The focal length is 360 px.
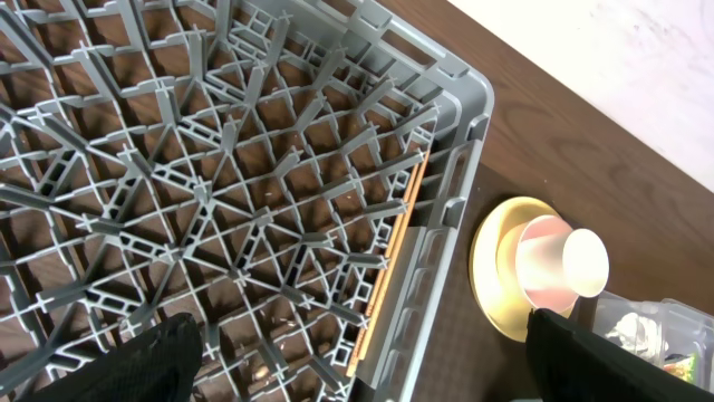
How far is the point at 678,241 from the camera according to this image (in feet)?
2.098

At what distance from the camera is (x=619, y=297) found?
0.542 m

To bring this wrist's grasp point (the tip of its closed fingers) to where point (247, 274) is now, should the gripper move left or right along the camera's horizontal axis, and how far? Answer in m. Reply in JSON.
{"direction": "left", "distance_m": 0.106}

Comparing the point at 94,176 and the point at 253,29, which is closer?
the point at 94,176

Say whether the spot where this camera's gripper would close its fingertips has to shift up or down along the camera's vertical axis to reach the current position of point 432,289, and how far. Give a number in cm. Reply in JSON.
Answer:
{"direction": "down", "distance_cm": 4.4}

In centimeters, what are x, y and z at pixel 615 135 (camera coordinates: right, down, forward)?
(43.3, -11.2, 60.8)

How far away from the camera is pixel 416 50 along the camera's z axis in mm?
383

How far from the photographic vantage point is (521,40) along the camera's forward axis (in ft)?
1.733

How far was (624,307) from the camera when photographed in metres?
0.539

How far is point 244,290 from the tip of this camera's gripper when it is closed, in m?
0.276

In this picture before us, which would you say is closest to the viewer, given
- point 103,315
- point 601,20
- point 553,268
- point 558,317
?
point 558,317

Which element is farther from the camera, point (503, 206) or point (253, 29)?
point (503, 206)

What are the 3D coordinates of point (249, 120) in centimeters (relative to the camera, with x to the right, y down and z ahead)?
(-11.2, -8.3, 36.6)

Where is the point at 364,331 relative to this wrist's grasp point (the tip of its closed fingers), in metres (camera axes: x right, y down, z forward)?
(0.005, 0.097, 0.272)

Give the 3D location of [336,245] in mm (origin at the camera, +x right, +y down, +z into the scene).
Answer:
(-25, 45, 382)

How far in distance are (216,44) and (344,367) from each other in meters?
0.349

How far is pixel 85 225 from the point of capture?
0.287m

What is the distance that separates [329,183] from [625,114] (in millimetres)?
530

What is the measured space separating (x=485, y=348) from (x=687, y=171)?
1.864 ft

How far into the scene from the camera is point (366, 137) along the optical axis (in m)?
0.369

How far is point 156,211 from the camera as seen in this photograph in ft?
1.053

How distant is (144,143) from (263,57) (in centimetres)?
14.4

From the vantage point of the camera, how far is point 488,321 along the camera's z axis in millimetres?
457

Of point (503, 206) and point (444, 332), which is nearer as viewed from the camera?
point (444, 332)

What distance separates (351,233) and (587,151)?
0.430 metres

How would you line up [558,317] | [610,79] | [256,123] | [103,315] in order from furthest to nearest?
[610,79] → [256,123] → [103,315] → [558,317]

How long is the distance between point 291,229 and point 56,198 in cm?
19.8
